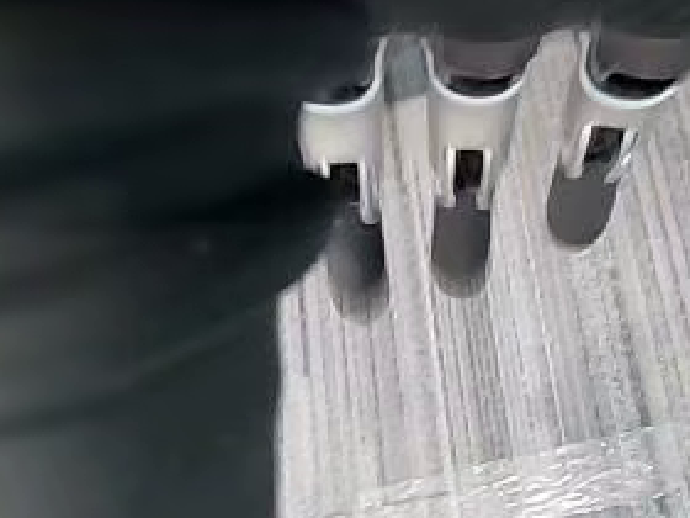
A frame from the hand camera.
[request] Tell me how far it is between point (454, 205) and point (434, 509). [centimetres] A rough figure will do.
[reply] Going straight from point (454, 205) to point (434, 509) covers 58 centimetres.
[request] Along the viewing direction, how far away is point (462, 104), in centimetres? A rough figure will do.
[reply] The range from the camera to point (462, 104) is 12 centimetres.
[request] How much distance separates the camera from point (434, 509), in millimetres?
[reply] From the viewpoint of this photo, point (434, 509) is 673 millimetres away.
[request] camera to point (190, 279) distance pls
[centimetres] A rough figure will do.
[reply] Measured from the camera, point (190, 279) is 6 centimetres away.
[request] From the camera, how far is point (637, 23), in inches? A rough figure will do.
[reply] Seen from the camera, point (637, 23) lies at a depth of 3 inches.
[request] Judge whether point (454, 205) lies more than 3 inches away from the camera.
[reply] Yes
